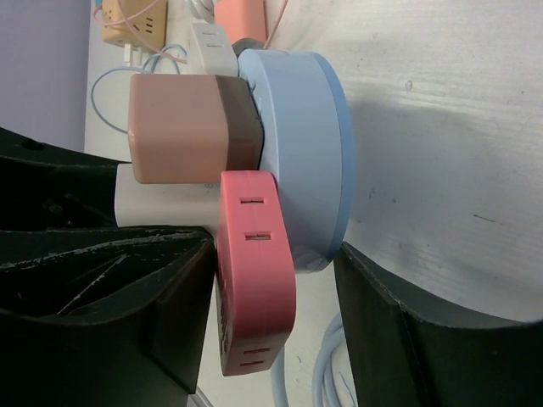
Measure how far the pink square adapter at (255, 279) is from the gripper's fingertips.
5.7 cm.
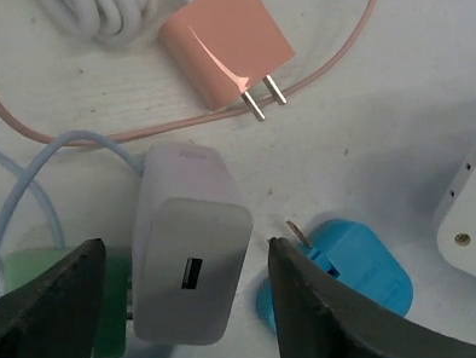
Measure how far the round blue socket at (347, 248) is from the gripper's fingertips.
9.6 cm.
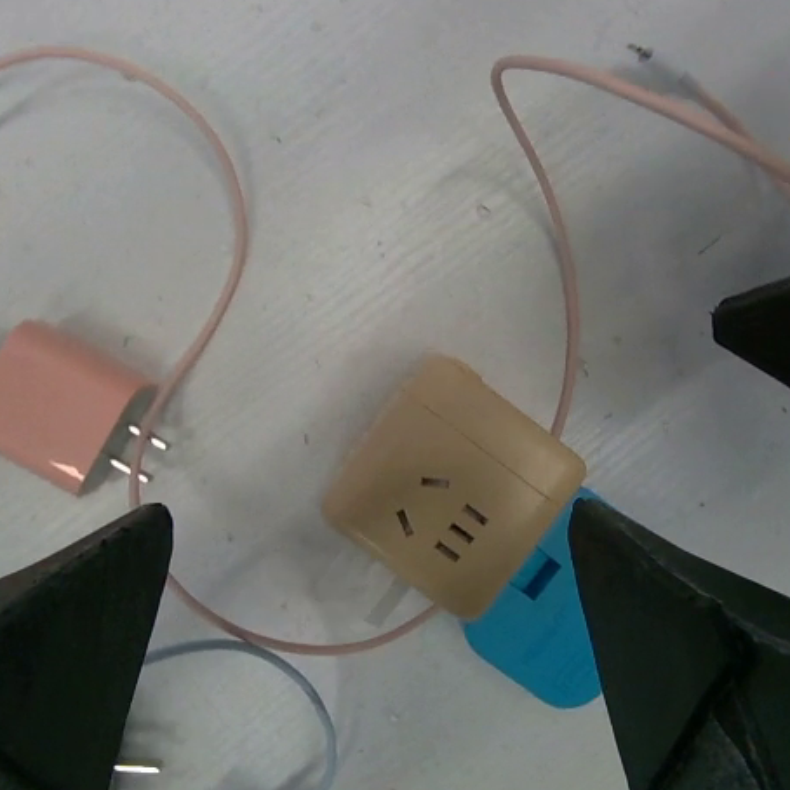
Measure how far the blue charger at (531, 636) is from the gripper's fingertips.
10.1 cm.
